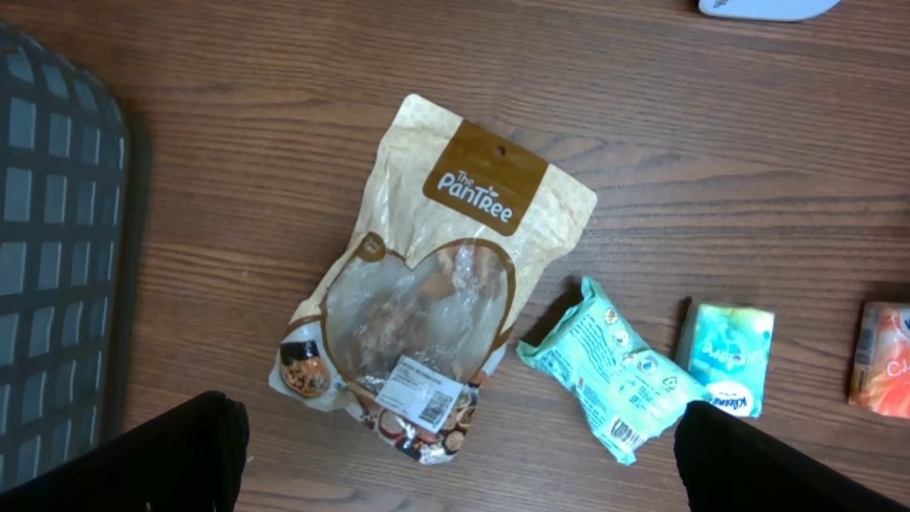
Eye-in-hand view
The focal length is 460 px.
Depth aside, aligning with the grey basket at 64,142 needs a move of 21.4 cm to the left and 1.8 cm up.
The tan Pantree snack bag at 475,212 lies roughly 22.0 cm from the fingertips.
Ignoring sideways offset, the teal packet at 633,390 is ahead of the fingertips along the tool axis by 16.9 cm.
Compared with the jaws, the teal packet at 633,390 is off to the right.
